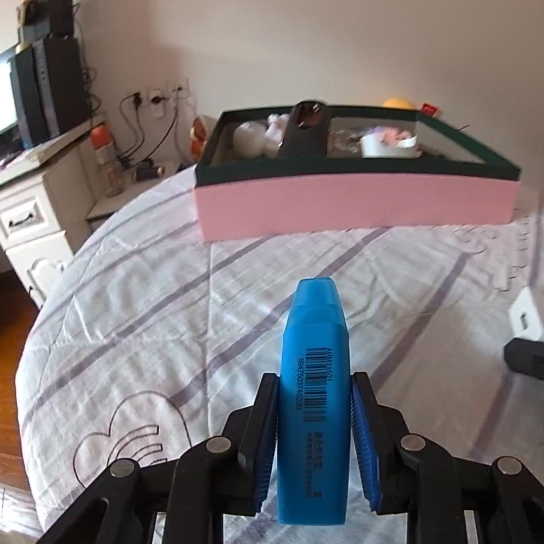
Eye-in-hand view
Prompt: which is nearer, the black handle near (304, 130) or the blue marker near (315, 400)
Response: blue marker

Prompt: Quick check: width of the blue marker near (315, 400) in metres? Number only.
Response: 0.024

